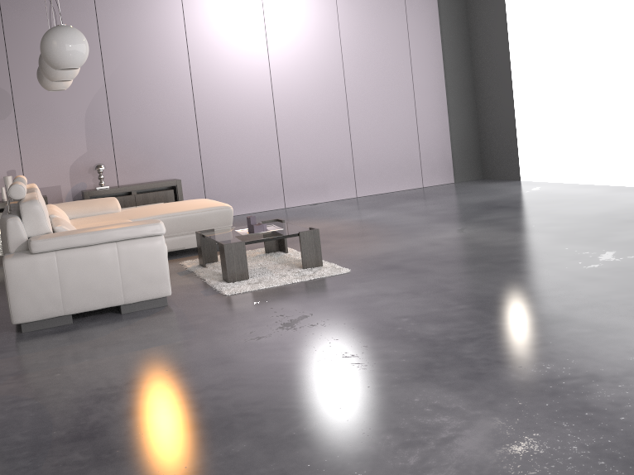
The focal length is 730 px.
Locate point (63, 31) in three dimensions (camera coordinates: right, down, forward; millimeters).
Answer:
(-1641, -1328, 4653)

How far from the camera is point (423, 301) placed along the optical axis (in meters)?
4.05

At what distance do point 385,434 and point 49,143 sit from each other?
6.79 metres

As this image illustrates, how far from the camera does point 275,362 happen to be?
3289mm

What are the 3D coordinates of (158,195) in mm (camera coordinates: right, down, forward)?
(-1787, -474, 8257)

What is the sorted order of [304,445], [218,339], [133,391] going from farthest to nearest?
[218,339] → [133,391] → [304,445]

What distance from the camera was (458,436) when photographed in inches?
93.4

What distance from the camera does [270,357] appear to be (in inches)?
133

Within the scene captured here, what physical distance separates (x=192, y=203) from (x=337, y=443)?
15.4 ft

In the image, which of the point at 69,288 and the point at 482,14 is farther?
the point at 482,14

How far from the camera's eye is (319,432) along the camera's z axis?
2.52 metres

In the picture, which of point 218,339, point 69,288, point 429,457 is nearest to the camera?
point 429,457

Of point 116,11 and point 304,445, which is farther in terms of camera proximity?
point 116,11

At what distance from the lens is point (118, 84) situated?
8.37 metres

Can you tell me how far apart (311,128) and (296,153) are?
1.24ft

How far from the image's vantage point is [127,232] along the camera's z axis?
4.45 meters

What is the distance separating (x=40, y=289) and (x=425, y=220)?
3.79 metres

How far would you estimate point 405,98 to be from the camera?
9741 mm

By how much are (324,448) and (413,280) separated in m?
2.28

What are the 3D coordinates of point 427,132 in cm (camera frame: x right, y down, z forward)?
(151, -143, 991)

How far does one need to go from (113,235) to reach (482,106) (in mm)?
6861

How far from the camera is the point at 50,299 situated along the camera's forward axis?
4.32 metres

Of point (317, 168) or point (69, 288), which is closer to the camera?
point (69, 288)
